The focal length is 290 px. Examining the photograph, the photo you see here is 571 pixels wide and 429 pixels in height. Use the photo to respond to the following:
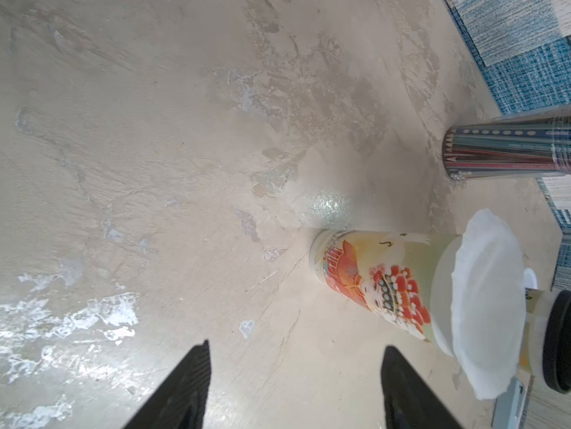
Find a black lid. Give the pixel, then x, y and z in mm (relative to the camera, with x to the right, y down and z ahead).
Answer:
[569, 342], at (249, 104, 244)

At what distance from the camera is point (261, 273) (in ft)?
0.949

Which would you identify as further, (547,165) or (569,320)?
(547,165)

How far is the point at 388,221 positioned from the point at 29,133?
0.365m

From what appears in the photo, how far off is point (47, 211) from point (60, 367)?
10.4 centimetres

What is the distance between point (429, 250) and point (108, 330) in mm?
245

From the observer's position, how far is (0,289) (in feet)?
0.648

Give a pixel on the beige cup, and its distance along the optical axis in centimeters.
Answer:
(534, 325), 25.9 centimeters

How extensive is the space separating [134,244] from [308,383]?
228 millimetres

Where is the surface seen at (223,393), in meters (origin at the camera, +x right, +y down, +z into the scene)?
(-0.056, 0.154, 0.274)

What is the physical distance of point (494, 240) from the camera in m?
0.183

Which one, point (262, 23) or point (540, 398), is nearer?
point (262, 23)

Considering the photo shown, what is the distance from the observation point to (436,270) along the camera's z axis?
0.599ft

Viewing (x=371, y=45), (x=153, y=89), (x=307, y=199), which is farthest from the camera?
(x=371, y=45)

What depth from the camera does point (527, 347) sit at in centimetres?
26.3

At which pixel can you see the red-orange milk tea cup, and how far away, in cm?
(379, 288), 22.2 cm

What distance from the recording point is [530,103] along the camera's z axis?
51.8 cm

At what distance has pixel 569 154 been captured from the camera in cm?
31.4

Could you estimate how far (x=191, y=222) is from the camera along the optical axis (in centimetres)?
25.5

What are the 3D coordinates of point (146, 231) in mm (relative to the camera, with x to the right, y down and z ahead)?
(-112, 13, 238)
